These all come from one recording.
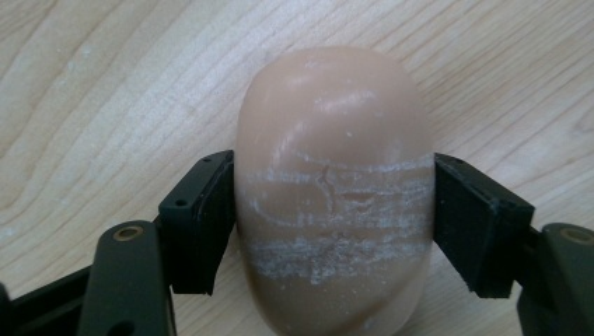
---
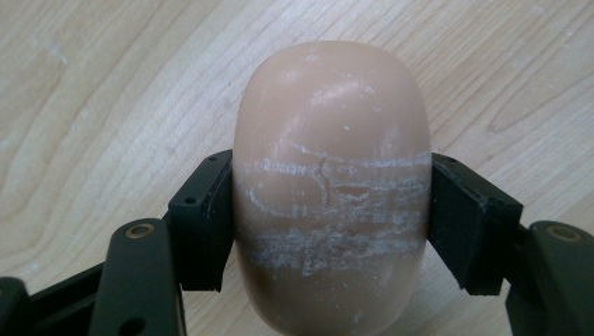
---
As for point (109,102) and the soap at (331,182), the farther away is point (109,102).
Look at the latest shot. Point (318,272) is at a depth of 7.0 cm.
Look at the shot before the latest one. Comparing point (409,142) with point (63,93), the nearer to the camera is point (409,142).
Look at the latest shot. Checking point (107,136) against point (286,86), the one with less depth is point (286,86).
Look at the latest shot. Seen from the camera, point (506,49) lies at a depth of 11.6 cm.
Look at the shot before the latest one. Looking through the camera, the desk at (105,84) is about 9.9 cm away.
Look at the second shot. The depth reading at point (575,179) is 12.2 cm.
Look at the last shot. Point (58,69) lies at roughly 12.0 cm from the camera.
